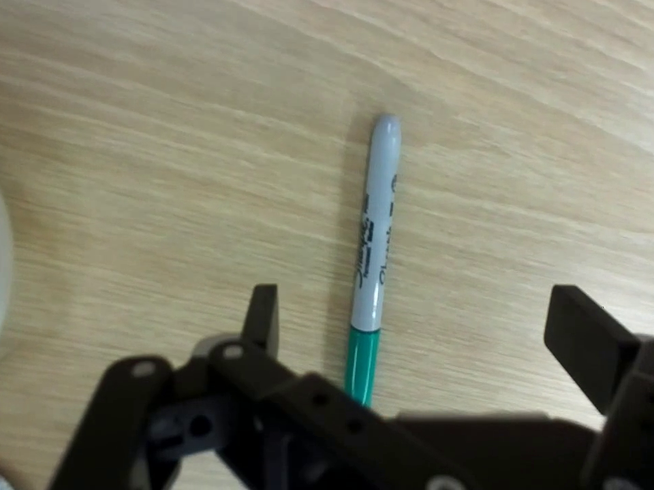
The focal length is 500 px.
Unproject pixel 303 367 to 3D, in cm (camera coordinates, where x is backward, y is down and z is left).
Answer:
(-21.2, 5.2, 1.0)

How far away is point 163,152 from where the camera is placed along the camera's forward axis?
0.176 meters

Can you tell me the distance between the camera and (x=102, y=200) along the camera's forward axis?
0.178 meters

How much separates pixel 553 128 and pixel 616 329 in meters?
0.092

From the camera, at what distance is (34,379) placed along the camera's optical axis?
0.198m

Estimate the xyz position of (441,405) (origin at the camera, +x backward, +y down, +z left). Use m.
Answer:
(-0.230, 0.074, -0.052)

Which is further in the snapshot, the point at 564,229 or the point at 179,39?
the point at 564,229

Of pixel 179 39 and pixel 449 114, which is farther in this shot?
pixel 449 114

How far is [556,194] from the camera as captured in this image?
202 mm

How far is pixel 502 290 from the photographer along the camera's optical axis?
21.4 centimetres

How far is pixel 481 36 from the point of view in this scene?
178 millimetres

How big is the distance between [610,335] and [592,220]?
3.73 inches

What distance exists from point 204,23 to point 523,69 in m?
0.114

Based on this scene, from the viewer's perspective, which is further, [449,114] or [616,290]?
[616,290]

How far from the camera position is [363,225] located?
0.622 ft

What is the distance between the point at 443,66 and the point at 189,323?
0.137 m

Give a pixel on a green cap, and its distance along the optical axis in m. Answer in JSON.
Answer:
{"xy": [364, 361], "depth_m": 0.205}

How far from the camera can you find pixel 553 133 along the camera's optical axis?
194 millimetres
